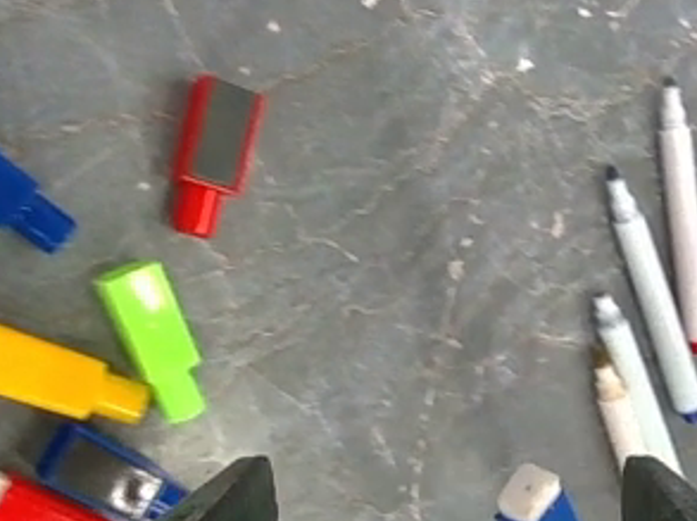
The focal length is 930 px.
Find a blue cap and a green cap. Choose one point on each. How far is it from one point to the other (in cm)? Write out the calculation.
Blue cap: pixel (536, 517), depth ≈ 19.3 cm
Green cap: pixel (141, 303), depth ≈ 19.2 cm
Difference across the image ≈ 9.3 cm
Depth difference = 19.3 - 19.2 = 0.1 cm
Total distance = sqrt(difference across the image^2 + depth difference^2) = sqrt(9.3^2 + 0.1^2) = 9.3 cm
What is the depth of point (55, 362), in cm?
18.5
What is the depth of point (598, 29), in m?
0.265
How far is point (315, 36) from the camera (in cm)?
21.9
